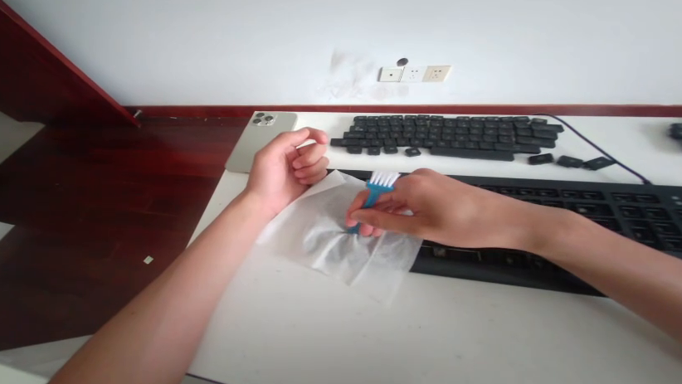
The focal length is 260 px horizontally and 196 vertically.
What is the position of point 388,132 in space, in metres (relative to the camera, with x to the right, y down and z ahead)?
(0.065, -0.114, 0.386)

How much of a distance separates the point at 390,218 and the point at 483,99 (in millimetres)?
1294

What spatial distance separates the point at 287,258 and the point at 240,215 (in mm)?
82

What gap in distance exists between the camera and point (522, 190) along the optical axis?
1.086 ft

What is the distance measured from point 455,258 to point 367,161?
6.92 inches

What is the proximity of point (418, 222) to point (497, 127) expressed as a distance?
0.877 ft

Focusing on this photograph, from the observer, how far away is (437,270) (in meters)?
0.285

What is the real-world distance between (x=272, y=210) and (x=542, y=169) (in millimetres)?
327

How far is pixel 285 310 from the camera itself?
0.262 meters

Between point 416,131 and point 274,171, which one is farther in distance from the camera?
point 416,131

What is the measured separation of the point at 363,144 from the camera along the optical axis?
37.3 cm

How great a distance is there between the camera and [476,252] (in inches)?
11.63

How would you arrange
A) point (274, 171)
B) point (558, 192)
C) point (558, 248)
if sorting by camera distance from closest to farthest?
point (558, 248) < point (274, 171) < point (558, 192)

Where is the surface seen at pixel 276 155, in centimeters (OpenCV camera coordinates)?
(-6.7, -4.9, 25.4)

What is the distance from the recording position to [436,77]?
113.0 centimetres

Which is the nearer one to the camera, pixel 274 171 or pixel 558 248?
pixel 558 248

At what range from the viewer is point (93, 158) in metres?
1.313

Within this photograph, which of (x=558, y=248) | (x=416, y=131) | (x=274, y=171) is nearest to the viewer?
(x=558, y=248)

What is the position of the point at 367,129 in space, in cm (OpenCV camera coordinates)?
(3.7, -12.2, 38.8)

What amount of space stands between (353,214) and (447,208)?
80mm

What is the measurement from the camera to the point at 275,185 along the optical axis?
0.881 ft

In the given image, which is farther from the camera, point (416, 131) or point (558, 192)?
point (416, 131)

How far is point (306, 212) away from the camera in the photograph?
0.299 m
